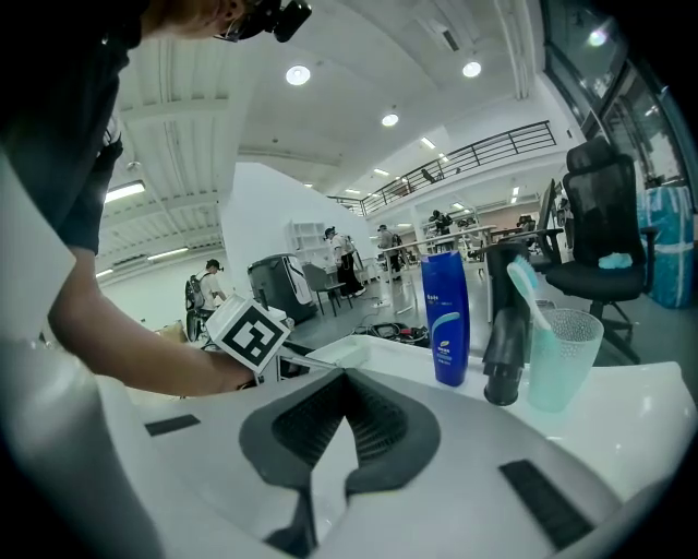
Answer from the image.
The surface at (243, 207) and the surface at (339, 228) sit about 2.43 m from each other.
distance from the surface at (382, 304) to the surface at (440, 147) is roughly 6.40 m
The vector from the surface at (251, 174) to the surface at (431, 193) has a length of 5.04 m.
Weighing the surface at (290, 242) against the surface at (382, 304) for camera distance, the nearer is the surface at (382, 304).
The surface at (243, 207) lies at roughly 2.50 m from the camera.
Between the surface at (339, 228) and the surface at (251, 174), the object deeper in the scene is the surface at (339, 228).
